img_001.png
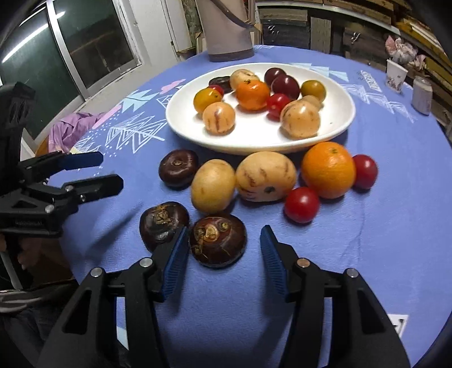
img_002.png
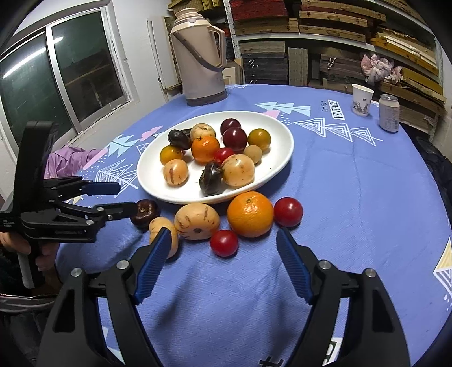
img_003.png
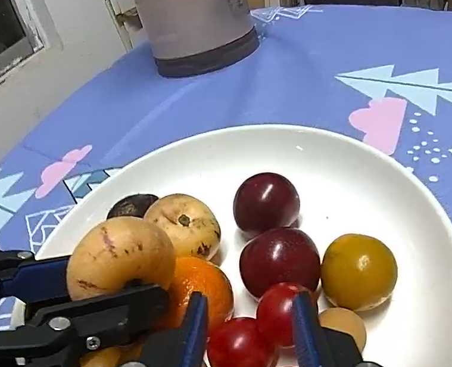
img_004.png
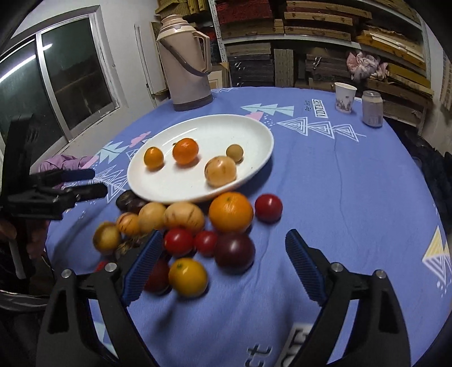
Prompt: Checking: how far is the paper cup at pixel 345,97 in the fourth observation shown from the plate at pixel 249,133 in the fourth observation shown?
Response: 33.7 centimeters

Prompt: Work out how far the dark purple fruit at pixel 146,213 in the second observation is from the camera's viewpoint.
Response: 20.4 centimeters

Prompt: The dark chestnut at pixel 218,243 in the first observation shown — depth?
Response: 10.6 centimeters

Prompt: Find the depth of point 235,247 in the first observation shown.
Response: 10.8 centimeters

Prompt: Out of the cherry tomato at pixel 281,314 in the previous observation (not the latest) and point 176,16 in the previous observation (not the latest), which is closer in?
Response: the cherry tomato at pixel 281,314 in the previous observation (not the latest)

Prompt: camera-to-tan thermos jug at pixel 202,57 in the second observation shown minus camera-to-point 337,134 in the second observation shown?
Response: 15.0 centimeters

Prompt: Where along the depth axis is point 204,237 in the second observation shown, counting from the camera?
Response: 17.5 centimeters

